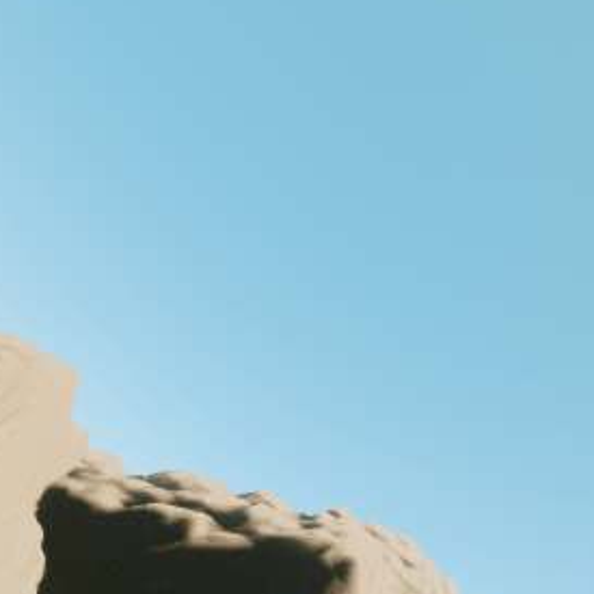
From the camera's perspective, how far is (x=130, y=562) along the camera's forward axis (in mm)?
30750

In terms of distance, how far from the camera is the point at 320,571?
3222 cm

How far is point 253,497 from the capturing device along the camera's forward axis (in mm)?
40024

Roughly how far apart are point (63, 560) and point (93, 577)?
5.17 ft

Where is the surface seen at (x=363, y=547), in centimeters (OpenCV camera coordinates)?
(342, 1271, 3422)

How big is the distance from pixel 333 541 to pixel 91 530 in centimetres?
1140

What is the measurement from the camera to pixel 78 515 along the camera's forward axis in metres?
32.4

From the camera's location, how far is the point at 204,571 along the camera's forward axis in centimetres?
3068

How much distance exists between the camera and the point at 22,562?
25.3 metres

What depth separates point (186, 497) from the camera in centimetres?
3503

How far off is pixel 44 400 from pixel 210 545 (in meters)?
10.7

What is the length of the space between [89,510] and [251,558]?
7897mm

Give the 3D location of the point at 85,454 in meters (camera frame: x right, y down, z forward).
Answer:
(-19.24, 14.66, 63.88)

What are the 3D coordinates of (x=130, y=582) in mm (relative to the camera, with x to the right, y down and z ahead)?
(-7255, 12646, 30409)

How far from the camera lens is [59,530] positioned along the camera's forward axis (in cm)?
3211

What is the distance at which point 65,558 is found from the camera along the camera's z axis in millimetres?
30478

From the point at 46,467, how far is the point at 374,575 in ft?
54.7
